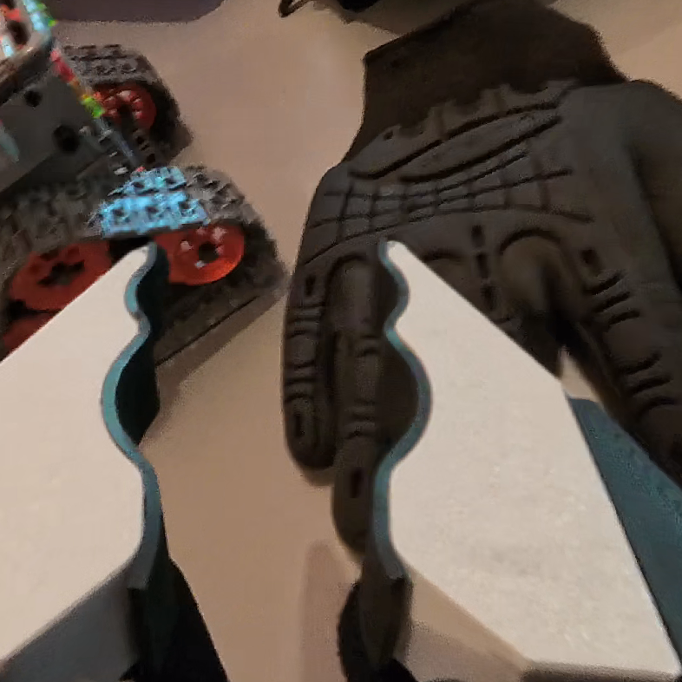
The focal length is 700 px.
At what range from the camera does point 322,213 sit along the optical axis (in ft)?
0.849

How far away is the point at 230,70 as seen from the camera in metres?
0.362

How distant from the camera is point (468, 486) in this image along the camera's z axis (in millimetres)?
82

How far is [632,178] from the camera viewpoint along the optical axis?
0.711ft

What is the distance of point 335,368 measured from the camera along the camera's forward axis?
23.1 cm

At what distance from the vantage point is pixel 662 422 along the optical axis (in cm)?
18.7

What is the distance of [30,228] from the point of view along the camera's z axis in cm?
22.2

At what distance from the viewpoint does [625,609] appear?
2.77 inches

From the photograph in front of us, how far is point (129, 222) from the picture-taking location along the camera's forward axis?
0.231 m
